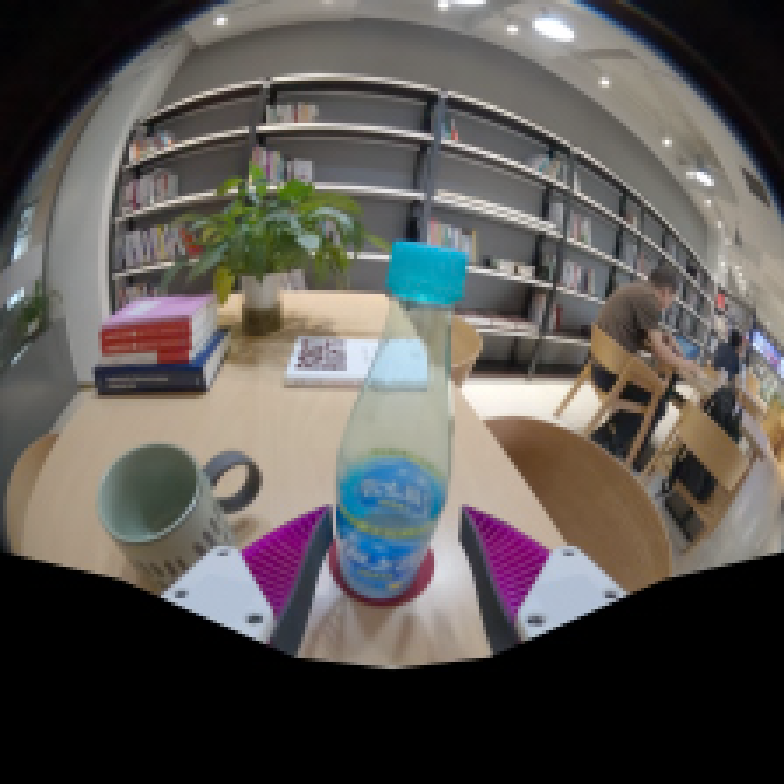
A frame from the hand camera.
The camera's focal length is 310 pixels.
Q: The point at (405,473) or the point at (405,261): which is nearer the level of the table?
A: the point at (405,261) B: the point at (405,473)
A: B
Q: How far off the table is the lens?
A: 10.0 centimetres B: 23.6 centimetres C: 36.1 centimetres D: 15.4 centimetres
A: B
